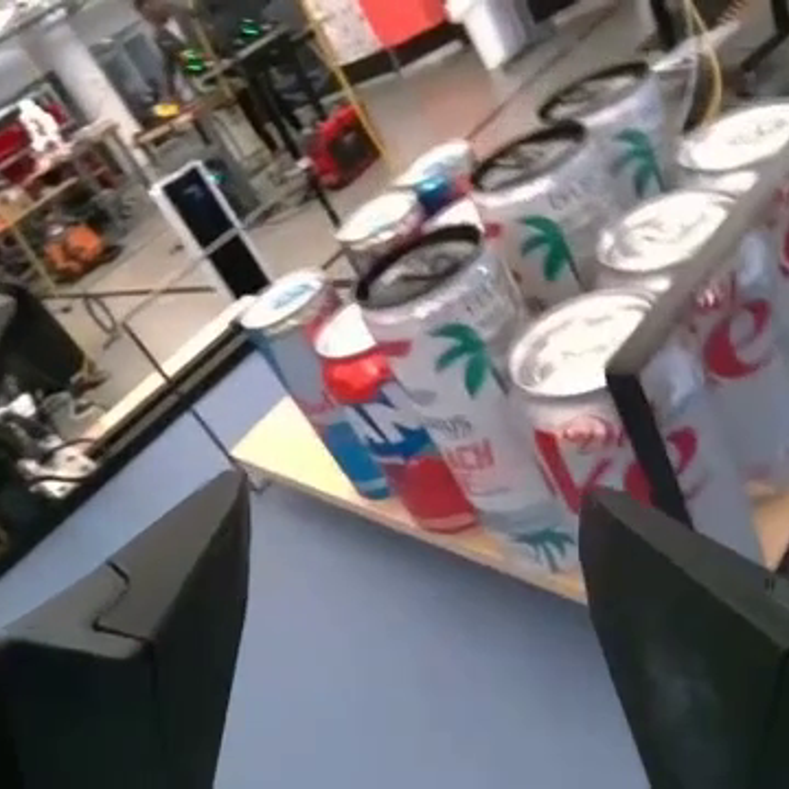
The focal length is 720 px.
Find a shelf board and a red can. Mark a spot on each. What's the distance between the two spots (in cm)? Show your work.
Shelf board: pixel (279, 450), depth ≈ 54.0 cm
Red can: pixel (362, 386), depth ≈ 32.1 cm
Gap across the image ≈ 7.5 cm
Depth gap = 54.0 - 32.1 = 21.9 cm
Distance = √(gap across the image² + depth gap²) = √(7.5² + 21.9²) = 23.1 cm
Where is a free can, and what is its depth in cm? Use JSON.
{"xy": [562, 351], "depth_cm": 23.9}
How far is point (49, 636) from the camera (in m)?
0.060
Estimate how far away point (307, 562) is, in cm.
51.9
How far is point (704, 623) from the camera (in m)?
0.074
